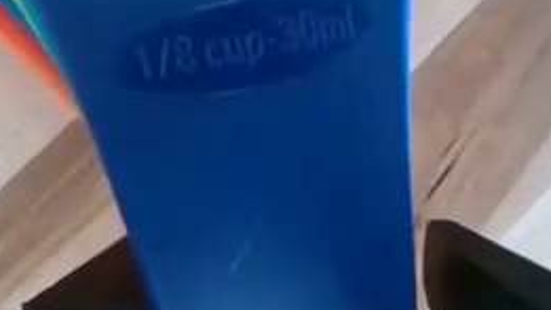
the spot at x=340, y=15 depth (cm) ... 7.6
the spot at x=104, y=260 depth (cm) ... 8.7
the spot at x=184, y=300 depth (cm) ... 8.8
the spot at x=362, y=117 depth (cm) ... 8.3
